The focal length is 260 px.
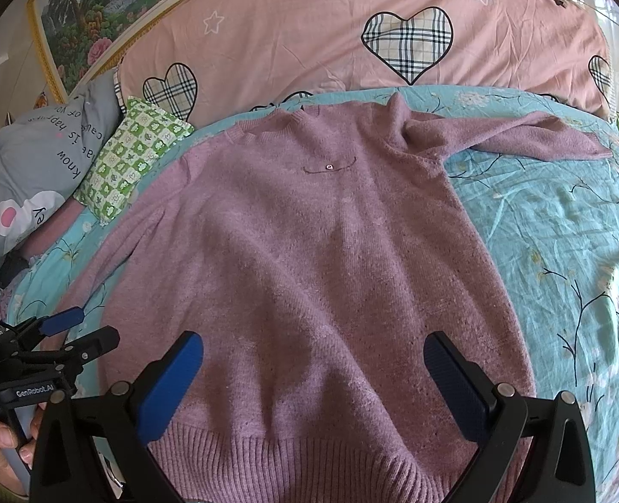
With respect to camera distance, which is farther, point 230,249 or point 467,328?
point 230,249

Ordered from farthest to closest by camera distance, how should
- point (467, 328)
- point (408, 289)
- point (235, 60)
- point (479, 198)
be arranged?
point (235, 60), point (479, 198), point (408, 289), point (467, 328)

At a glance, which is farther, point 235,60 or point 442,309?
point 235,60

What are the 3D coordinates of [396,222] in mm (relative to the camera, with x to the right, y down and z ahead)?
(81, -27, 238)

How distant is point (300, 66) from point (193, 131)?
1.083ft

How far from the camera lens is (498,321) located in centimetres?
12.7

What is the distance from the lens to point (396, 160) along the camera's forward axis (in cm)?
28.2

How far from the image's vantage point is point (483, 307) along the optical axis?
139mm

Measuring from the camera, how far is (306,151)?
351mm

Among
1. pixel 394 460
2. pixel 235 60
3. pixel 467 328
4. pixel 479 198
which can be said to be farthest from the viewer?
pixel 235 60

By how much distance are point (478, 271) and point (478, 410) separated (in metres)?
0.126

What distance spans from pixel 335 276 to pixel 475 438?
16.8 centimetres

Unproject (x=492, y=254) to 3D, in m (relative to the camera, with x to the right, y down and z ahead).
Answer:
(0.146, 0.001, 0.174)

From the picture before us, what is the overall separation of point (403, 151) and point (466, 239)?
0.517ft

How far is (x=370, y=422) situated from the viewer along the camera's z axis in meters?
0.107

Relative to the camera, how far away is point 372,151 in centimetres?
30.7

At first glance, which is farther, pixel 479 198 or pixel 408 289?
pixel 479 198

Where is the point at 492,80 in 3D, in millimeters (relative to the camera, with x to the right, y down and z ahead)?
(349, -335, 335)

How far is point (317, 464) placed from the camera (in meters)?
0.104

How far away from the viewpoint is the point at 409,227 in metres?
0.225

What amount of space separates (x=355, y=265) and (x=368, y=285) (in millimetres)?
24

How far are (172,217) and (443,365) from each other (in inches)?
13.41

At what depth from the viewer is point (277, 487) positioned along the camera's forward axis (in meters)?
0.098
